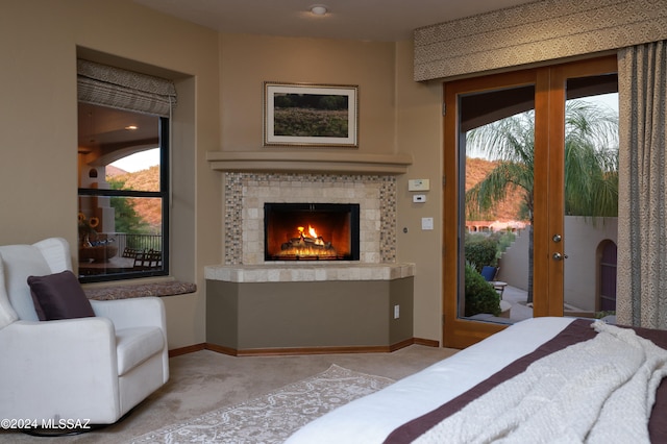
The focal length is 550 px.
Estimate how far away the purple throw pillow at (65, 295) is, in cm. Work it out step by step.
Edges: (33, 303), (86, 295)
Real span: about 28.9 cm
Apparent span = sqrt((86 - 33)^2 + (303 - 295)^2) = 54 px
Distance = focal length * real span / apparent span = 550 * 28.9 / 54 = 294.4 cm
